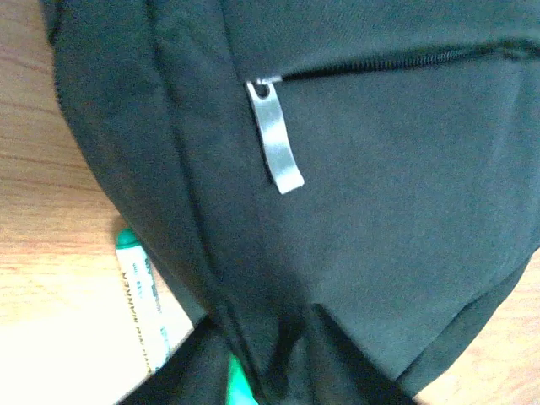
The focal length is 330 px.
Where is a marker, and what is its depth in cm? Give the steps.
Pixel: (141, 291)
Endpoints: (129, 303), (156, 296)
Size in pixels = √((156 - 129)² + (303 - 296)²) = 28 px
Physical size ≈ 1.2 cm
Distance = focal length · physical size / size in pixels = 330 · 1.2 / 28 = 14.1 cm
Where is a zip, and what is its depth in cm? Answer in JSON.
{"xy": [285, 173], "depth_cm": 15.8}
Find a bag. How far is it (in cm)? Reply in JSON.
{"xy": [319, 166], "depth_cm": 17.0}
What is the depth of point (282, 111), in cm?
15.7
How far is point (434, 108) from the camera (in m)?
0.209
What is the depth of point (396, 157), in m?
0.196
